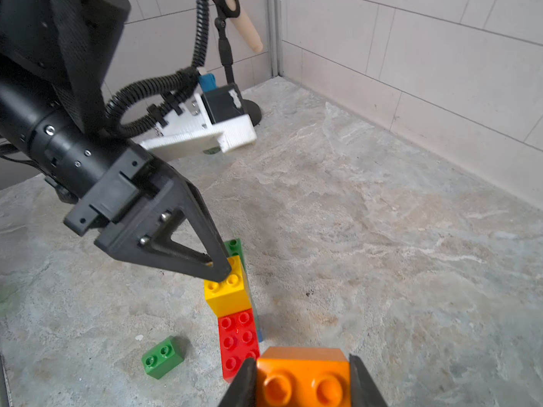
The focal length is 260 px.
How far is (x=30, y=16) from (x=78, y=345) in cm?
32.5

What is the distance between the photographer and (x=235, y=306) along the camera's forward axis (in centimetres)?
22.7

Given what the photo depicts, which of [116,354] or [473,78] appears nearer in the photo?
[116,354]

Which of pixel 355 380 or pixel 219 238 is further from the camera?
pixel 219 238

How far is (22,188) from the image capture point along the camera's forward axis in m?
0.542

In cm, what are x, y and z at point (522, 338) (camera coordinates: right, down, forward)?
(31.3, 15.6, 27.9)

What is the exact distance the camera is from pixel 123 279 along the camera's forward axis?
388mm

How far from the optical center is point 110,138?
206mm

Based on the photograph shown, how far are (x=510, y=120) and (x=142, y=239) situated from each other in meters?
0.557

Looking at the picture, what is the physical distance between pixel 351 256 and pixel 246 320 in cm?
20.9

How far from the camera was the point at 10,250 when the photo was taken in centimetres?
44.5

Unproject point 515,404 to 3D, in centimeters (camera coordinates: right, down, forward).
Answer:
(26.5, 20.3, 23.9)

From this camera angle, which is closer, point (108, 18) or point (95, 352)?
point (108, 18)

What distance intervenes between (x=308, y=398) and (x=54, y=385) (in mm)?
371

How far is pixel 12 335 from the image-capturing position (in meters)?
0.349

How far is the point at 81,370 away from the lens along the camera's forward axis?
313 mm

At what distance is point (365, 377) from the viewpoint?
76 millimetres

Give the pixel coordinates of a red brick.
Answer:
[237, 341]
